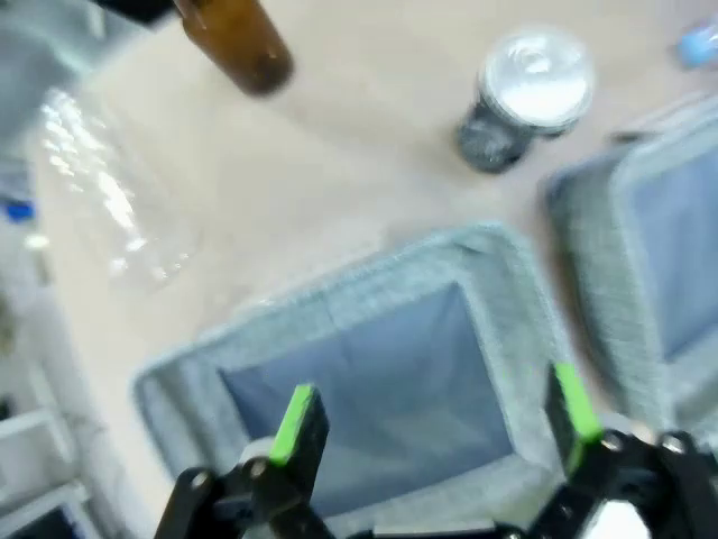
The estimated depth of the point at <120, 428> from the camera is 336 mm.
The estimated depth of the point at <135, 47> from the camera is 325 mm.
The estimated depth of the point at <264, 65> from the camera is 269 mm.
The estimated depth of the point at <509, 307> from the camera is 267 mm.
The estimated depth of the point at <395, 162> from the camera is 305 mm.
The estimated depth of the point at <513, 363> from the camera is 284 mm.
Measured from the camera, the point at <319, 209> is 312 mm away.
